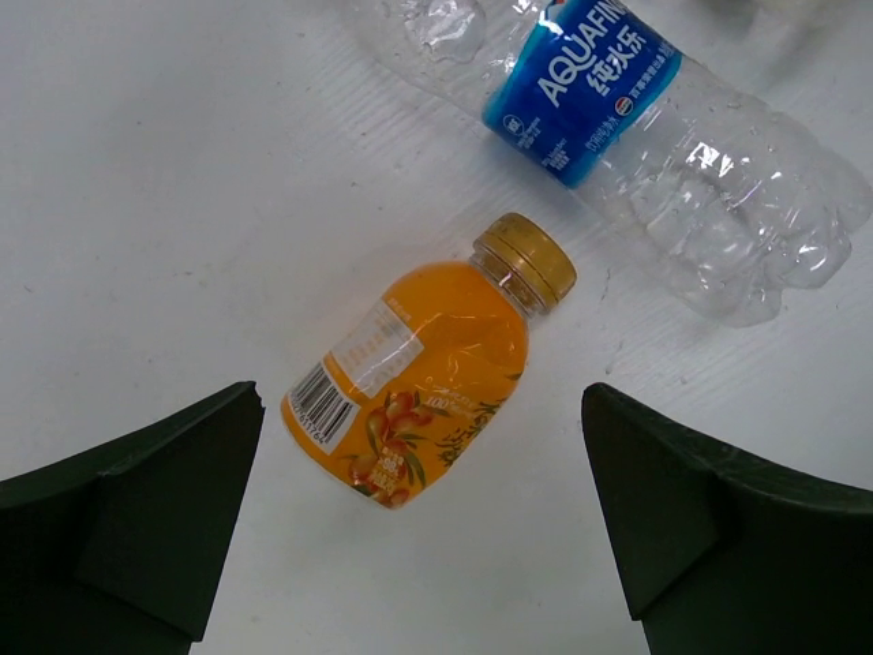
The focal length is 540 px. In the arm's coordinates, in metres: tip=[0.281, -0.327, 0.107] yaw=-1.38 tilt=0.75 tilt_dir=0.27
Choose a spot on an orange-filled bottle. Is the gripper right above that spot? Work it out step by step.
Orange-filled bottle: pixel (416, 384)
Going straight down, the gripper lands at: (431, 368)
Offset right in the picture ≈ -0.005 m
Offset up in the picture ≈ -0.006 m
Picture right, in the arm's axes = (cos(yaw), sin(yaw)) = (cos(-1.38), sin(-1.38)) = (0.190, -0.982)
Picture up, in the arm's axes = (-sin(yaw), cos(yaw)) = (0.982, 0.190)
Move = offset right × picture right + offset up × picture up = -0.005 × (0.190, -0.982) + (-0.006) × (0.982, 0.190) = (-0.007, 0.004) m
Goal = tip + move = (0.281, -0.327) + (-0.007, 0.004) = (0.274, -0.323) m
Length of the move = √((-0.007)² + 0.004²) = 0.008 m
Lined up (within 0.02 m)? 0.008 < 0.02, so yes
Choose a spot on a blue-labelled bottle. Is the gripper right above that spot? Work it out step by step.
Blue-labelled bottle: pixel (614, 123)
Going straight down, the gripper lands at: (431, 368)
Offset right in the picture ≈ 0.058 m
Offset up in the picture ≈ 0.077 m
Picture right, in the arm's axes = (cos(yaw), sin(yaw)) = (cos(-1.38), sin(-1.38)) = (0.190, -0.982)
Picture up, in the arm's axes = (-sin(yaw), cos(yaw)) = (0.982, 0.190)
Move = offset right × picture right + offset up × picture up = 0.058 × (0.190, -0.982) + 0.077 × (0.982, 0.190) = (0.087, -0.042) m
Goal = tip + move = (0.281, -0.327) + (0.087, -0.042) = (0.368, -0.369) m
Length of the move = √(0.087² + (-0.042)²) = 0.097 m
Lined up (within 0.02 m)? 0.097 ≥ 0.02, so no
